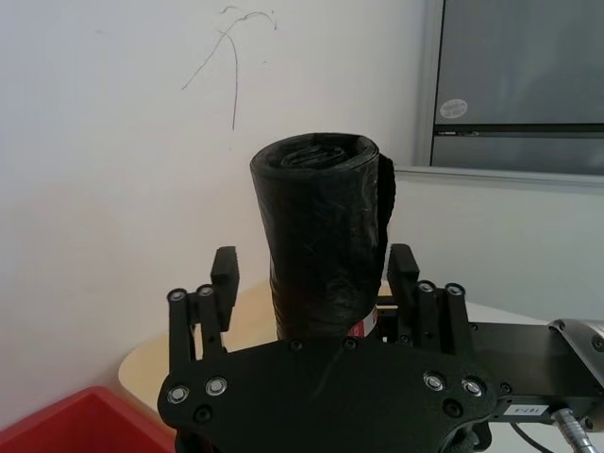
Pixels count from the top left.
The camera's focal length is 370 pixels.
the point at (433, 27) camera distance - 97.5 centimeters
measured depth of the point at (565, 88) - 85.3 centimeters
the point at (542, 150) distance to camera - 89.5 centimeters
